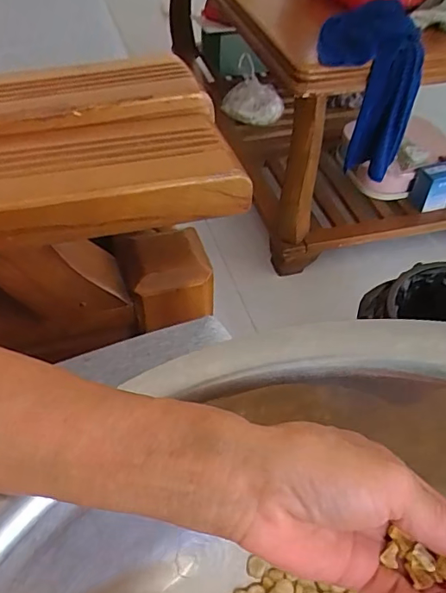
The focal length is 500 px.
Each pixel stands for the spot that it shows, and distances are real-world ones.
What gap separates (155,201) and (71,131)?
11.9 centimetres

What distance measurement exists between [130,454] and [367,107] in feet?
2.569

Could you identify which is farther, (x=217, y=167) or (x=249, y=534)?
(x=217, y=167)

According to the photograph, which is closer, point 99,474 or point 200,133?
point 99,474

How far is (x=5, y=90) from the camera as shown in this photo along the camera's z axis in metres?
0.471

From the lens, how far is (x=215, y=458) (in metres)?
0.191

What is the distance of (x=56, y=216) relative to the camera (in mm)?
383

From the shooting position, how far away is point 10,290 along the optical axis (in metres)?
0.415

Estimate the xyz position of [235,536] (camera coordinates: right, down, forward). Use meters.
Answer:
(0.005, 0.096, 0.191)

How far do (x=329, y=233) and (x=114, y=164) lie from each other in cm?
73.9

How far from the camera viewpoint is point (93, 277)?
44.8cm

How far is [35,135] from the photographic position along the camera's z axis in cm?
43.7

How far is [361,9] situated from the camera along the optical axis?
2.779ft

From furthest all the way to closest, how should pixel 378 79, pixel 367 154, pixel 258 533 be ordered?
pixel 367 154
pixel 378 79
pixel 258 533

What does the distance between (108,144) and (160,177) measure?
0.073 m

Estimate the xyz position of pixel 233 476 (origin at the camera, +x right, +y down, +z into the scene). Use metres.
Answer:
(0.004, 0.070, 0.188)

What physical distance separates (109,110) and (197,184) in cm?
13.0

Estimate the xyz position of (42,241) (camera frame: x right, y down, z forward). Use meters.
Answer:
(-0.143, -0.043, 0.393)

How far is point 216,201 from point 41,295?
172mm

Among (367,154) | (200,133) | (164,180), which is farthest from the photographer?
(367,154)

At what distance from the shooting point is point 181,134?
44.5 centimetres

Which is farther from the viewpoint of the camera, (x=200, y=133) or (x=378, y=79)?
(x=378, y=79)

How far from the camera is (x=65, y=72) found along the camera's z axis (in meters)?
0.495
